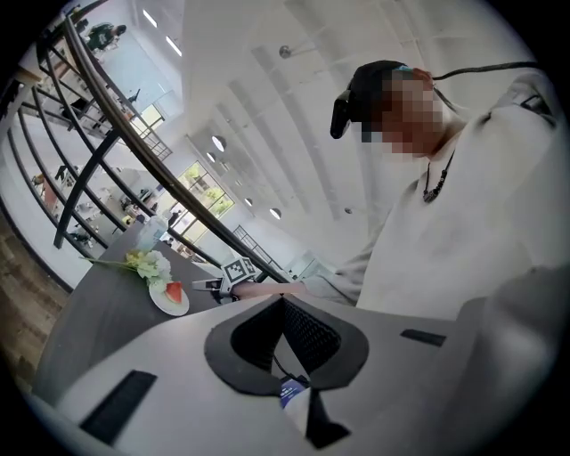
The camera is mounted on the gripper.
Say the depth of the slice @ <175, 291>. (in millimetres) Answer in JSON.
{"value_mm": 352}
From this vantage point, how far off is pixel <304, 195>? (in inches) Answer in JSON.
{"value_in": 200.3}
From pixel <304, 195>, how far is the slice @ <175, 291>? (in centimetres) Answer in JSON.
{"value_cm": 509.6}
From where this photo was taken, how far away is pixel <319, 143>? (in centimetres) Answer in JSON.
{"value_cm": 292.9}
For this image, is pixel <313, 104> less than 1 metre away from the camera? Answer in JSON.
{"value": false}
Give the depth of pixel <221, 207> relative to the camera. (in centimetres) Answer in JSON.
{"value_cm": 759.7}
